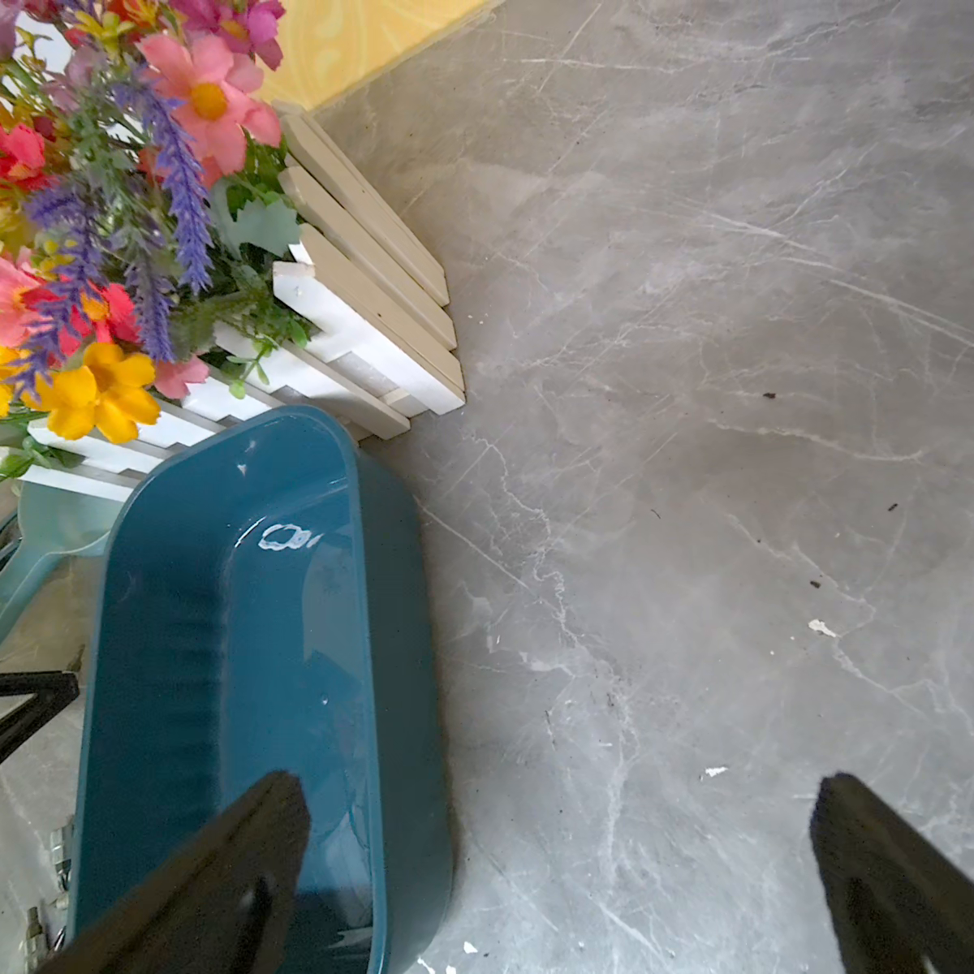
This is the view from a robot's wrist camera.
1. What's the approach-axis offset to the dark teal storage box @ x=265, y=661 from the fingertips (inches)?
6.8
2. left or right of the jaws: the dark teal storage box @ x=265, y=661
left
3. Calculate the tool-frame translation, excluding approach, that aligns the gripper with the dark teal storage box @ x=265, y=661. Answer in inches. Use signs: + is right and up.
(-6.5, -5.2)
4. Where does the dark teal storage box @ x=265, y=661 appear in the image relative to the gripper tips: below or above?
above
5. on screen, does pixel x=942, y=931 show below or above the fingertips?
below
